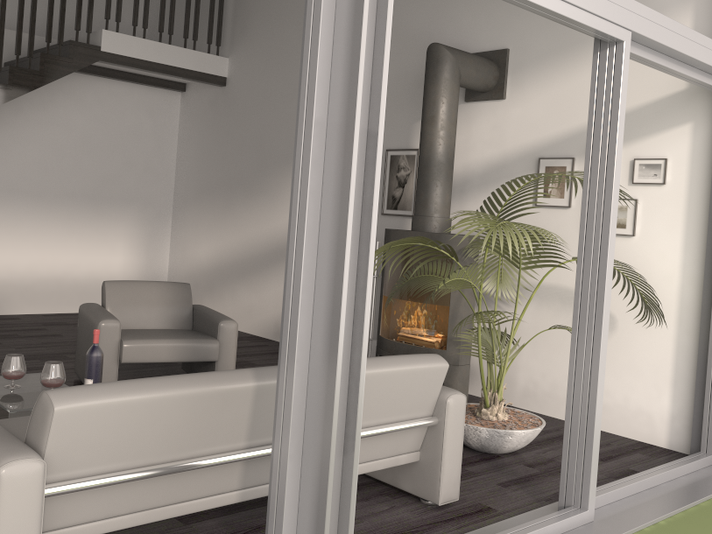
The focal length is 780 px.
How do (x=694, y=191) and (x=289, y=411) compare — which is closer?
(x=289, y=411)

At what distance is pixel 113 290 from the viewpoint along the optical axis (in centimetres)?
561

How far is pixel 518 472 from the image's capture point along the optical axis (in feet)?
13.9

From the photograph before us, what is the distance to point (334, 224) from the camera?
2342mm

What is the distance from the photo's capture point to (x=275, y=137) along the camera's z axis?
798cm

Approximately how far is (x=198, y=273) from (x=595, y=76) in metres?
6.32

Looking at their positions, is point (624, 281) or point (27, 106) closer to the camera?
point (624, 281)

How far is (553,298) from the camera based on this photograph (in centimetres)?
556

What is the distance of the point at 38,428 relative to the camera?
7.73ft

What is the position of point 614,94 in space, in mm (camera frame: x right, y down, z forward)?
(1149, -769, 3424)

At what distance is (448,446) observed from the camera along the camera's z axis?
356cm

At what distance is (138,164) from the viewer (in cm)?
911

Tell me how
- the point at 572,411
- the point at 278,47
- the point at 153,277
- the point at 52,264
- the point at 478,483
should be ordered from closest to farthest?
the point at 572,411
the point at 478,483
the point at 278,47
the point at 52,264
the point at 153,277

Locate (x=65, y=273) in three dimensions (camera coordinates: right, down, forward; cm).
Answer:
(-325, 7, 865)

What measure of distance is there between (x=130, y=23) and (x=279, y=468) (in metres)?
8.80

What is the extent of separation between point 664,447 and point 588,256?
2.08m

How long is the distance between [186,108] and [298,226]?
7369mm

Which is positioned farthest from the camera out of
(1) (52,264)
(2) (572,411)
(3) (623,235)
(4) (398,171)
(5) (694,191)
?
(1) (52,264)

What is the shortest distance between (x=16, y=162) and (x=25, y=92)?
3.97 feet

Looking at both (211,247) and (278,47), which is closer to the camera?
(278,47)

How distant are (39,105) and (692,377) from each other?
6.90 m

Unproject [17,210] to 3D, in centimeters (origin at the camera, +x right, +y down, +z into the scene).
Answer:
(-361, -60, 822)

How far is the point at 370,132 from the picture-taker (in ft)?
7.79
